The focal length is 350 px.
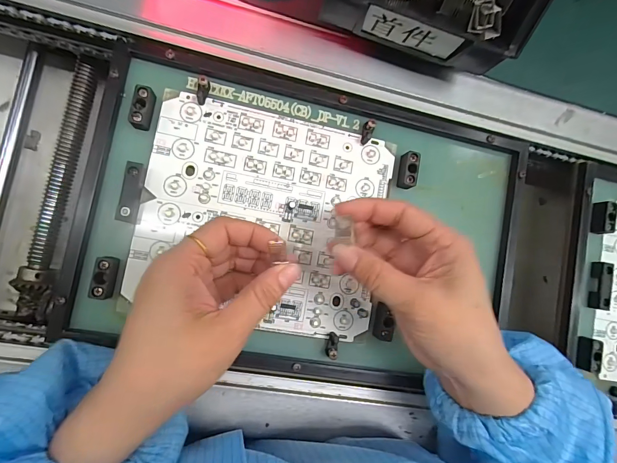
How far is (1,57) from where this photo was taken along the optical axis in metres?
0.36

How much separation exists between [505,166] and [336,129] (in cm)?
16.4

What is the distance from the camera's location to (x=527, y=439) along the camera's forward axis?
213mm

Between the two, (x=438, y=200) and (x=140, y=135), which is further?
(x=438, y=200)

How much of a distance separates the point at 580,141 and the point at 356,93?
22.8 cm

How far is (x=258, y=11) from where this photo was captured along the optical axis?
299mm

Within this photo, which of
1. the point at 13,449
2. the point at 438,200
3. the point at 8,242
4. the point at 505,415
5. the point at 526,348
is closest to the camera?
the point at 13,449

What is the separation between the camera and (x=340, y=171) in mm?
300

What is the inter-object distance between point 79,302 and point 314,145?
0.22m

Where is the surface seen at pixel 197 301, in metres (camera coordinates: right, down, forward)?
(-0.060, 0.038, 0.191)

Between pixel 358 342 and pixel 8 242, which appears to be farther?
pixel 8 242

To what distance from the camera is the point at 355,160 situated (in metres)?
0.30

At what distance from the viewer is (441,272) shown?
0.21 meters

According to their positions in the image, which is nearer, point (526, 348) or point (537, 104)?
point (526, 348)

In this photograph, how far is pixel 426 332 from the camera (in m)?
0.20

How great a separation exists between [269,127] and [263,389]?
21.1 cm

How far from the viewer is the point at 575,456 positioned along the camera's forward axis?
0.701 feet

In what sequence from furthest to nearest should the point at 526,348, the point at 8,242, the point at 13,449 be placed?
the point at 8,242 > the point at 526,348 > the point at 13,449

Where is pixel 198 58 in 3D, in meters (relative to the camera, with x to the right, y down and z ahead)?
(-0.088, -0.138, 0.280)

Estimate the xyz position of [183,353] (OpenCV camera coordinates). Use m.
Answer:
(-0.062, 0.061, 0.175)

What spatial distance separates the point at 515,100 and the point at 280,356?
0.32 meters

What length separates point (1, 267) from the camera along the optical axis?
34.5cm
